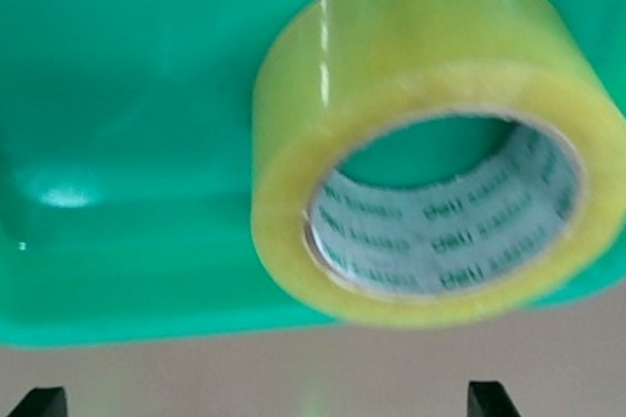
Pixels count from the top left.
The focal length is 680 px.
To line up with the tape, the gripper should sidestep right.
The green tray at (0, 51), compared to the tape, appears on the left side in the image.
